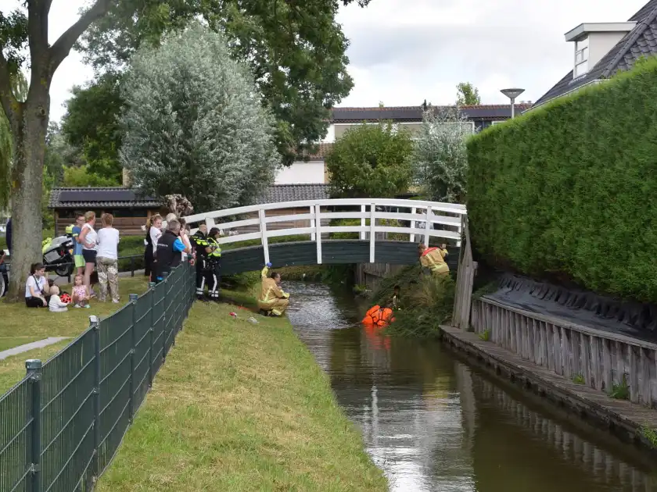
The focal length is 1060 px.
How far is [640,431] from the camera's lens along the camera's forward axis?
11.7 metres

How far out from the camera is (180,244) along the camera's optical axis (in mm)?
20564

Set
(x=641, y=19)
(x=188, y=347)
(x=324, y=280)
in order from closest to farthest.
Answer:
(x=188, y=347) → (x=641, y=19) → (x=324, y=280)

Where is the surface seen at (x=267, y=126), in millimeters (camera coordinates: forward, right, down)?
(34325, -1983, -3851)

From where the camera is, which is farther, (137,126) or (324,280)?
(324,280)

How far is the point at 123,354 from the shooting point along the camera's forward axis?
907cm

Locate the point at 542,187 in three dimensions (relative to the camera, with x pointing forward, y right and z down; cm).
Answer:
(1800, 359, -98)

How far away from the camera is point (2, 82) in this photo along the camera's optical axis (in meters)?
21.1

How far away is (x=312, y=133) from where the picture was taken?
164 ft

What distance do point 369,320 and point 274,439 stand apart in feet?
52.8

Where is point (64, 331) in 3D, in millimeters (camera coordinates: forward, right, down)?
(16438, -4109, 1334)

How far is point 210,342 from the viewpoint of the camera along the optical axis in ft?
55.4

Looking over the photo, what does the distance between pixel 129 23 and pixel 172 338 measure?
8988mm

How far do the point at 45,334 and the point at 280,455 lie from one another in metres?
7.78

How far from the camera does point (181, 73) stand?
3211 centimetres

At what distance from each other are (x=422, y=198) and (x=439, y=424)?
91.9ft

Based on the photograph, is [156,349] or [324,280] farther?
[324,280]

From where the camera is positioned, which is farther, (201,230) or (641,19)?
(641,19)

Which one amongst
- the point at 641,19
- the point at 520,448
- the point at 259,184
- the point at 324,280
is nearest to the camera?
the point at 520,448

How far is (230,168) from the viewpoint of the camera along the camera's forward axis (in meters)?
32.1

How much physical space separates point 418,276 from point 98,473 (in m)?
19.9

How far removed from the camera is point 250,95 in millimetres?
33838

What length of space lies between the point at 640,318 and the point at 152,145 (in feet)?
70.2
